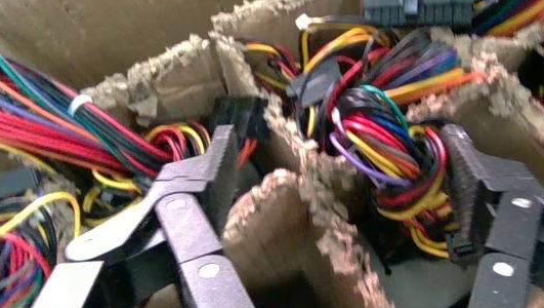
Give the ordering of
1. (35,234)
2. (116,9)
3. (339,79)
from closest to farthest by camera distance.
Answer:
1. (35,234)
2. (339,79)
3. (116,9)

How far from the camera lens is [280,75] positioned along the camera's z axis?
213 mm

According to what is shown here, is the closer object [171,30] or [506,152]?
[506,152]

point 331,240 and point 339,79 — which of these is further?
point 339,79

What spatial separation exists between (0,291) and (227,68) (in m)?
0.124

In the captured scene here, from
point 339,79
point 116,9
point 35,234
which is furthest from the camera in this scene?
point 116,9

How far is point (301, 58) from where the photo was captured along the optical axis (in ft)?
0.720

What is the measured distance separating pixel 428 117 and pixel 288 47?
0.080 meters

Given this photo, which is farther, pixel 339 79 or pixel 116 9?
pixel 116 9

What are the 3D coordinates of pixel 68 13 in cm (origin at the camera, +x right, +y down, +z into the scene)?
(-10.9, -7.5, 24.4)

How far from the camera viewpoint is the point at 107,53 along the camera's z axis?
276mm

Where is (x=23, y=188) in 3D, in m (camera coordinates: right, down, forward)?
(-0.085, 0.011, 0.160)

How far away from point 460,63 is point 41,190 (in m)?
0.175

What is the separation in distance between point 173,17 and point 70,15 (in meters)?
0.060

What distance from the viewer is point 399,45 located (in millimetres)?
200

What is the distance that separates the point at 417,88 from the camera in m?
0.184

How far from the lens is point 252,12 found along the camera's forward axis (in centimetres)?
20.6

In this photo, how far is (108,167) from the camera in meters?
0.192

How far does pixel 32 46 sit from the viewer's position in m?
0.247

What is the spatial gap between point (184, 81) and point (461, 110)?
12.9cm

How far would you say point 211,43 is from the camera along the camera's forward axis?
0.209m

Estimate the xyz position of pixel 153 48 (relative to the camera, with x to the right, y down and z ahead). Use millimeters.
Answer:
(-76, -68, 292)

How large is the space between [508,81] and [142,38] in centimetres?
21.1
